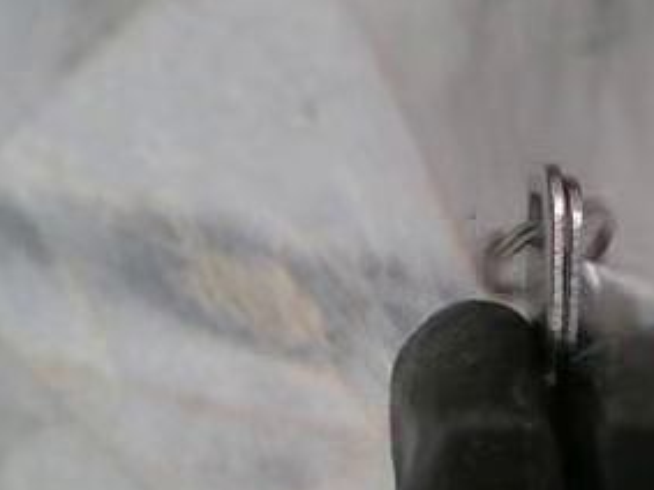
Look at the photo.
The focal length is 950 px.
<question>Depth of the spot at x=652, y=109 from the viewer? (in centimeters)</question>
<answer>61.4</answer>
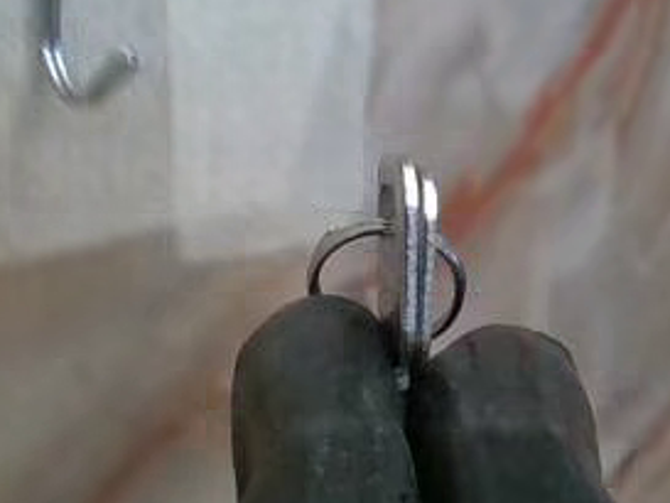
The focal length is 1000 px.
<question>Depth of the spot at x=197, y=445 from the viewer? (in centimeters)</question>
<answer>15.3</answer>
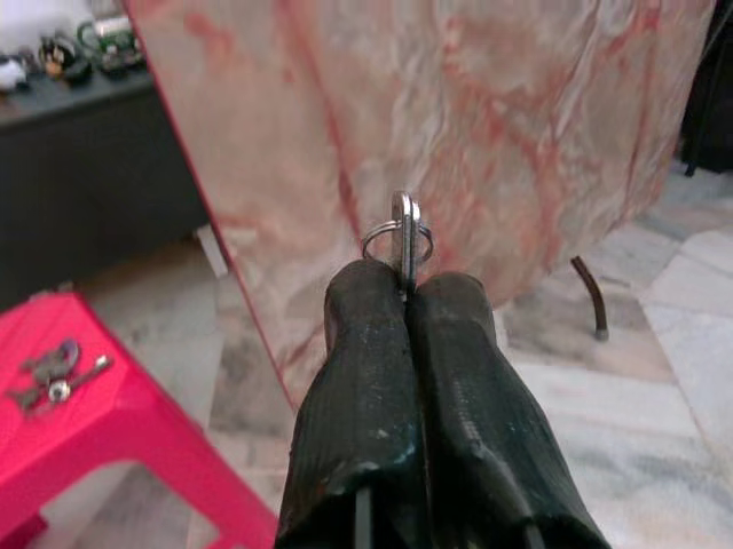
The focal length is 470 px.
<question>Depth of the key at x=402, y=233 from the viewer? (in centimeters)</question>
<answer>9.2</answer>
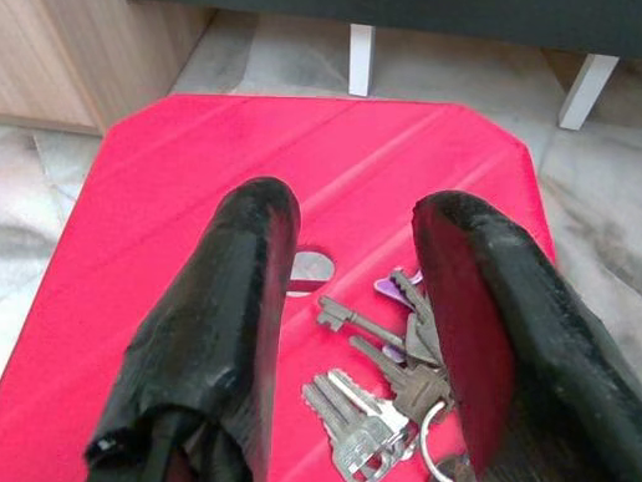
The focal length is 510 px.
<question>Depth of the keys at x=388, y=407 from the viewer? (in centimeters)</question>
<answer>19.9</answer>
